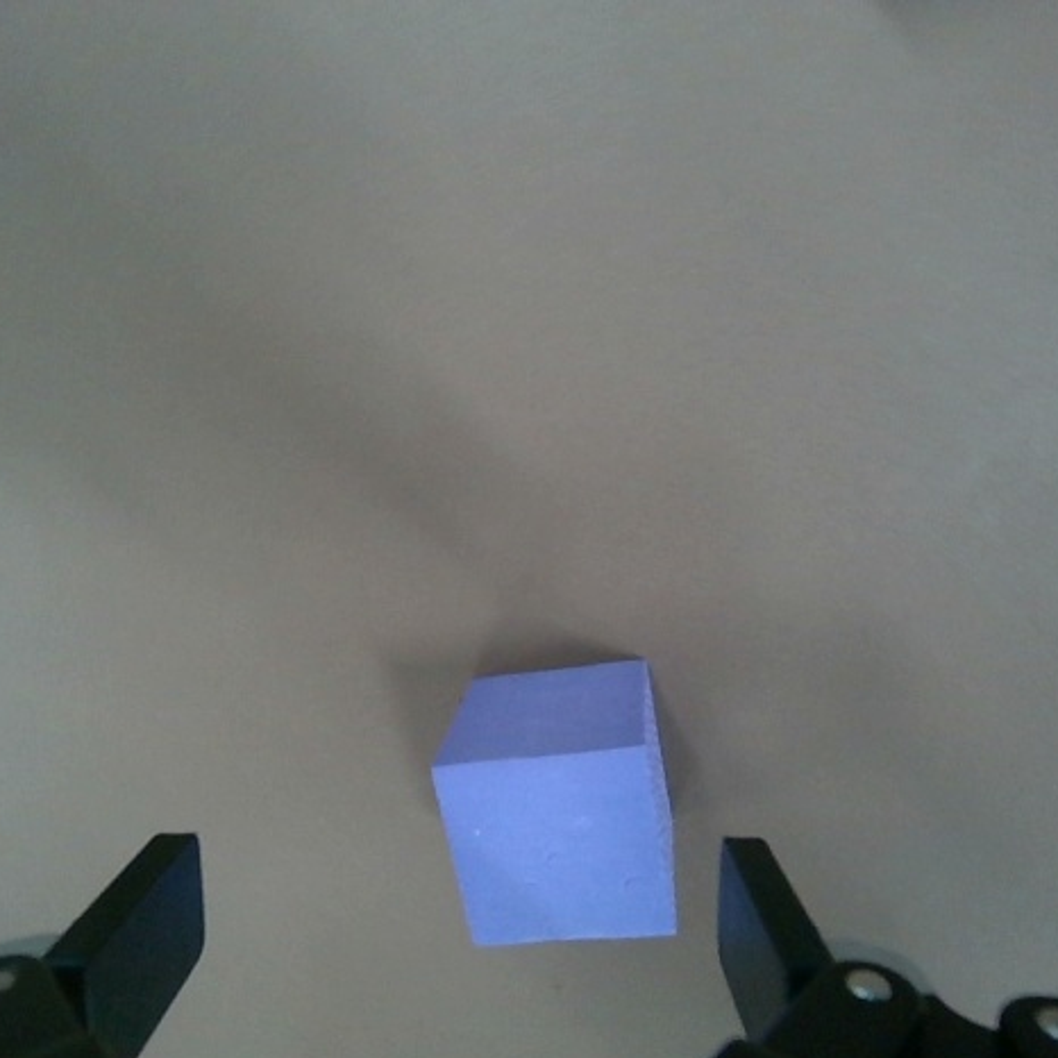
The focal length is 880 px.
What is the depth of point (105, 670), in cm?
31.8
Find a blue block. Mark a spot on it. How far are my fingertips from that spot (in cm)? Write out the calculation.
Where the fingertips would meet: pixel (460, 887), depth ≈ 16.4 cm
Blue block: pixel (546, 770), depth ≈ 23.1 cm
Forward = object depth − fingertip depth = 23.1 − 16.4 = 6.7 cm
Right of the fingertips ≈ 1.8 cm
Down from the fingertips ≈ -0.6 cm
Straight-line distance = √(forward² + right² + down²) = √(6.7² + 1.8² + (-0.6)²) = 7.0 cm
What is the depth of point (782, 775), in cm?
29.3
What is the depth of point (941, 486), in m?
0.262
